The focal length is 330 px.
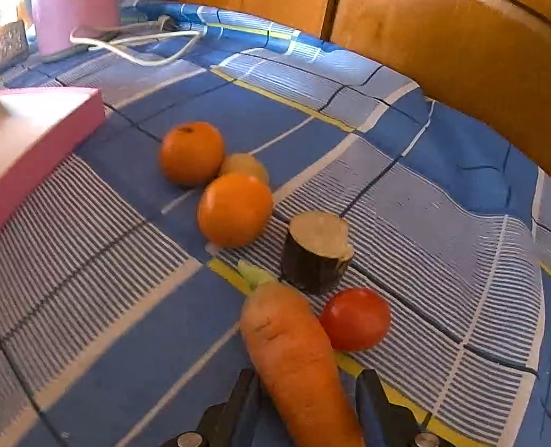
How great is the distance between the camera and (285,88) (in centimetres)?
28.4

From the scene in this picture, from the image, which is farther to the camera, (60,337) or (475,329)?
(475,329)

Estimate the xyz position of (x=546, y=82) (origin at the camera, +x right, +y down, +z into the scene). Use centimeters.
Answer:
(26.6, -16.8, 22.9)

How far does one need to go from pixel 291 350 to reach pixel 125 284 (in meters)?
0.088

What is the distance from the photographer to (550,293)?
0.539 feet

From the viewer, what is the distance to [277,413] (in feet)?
0.359

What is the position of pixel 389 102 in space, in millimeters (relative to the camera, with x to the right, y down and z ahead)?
(94, -109, 258)

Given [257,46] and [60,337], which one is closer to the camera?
[60,337]

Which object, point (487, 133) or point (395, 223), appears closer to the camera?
point (395, 223)

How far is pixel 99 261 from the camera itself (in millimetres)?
148

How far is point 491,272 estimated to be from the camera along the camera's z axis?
0.163 metres

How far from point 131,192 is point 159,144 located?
51mm

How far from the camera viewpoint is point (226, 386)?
4.55 inches

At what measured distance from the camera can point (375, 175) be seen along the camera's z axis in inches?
8.33

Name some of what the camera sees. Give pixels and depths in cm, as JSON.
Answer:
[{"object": "long orange carrot", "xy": [304, 378], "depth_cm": 9.9}]

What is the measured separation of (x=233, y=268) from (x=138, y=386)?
71mm

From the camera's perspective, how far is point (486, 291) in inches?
6.10

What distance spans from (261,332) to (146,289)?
0.065m
